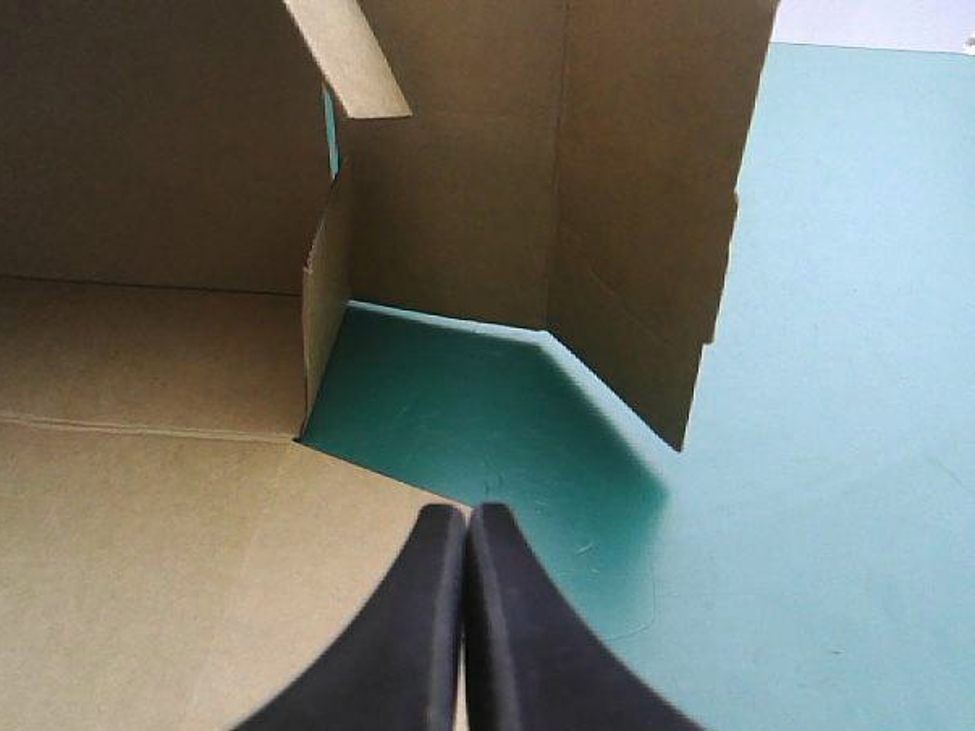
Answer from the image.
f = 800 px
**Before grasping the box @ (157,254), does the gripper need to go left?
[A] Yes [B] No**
[A]

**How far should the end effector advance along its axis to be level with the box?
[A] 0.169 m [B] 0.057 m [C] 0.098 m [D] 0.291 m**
[D]

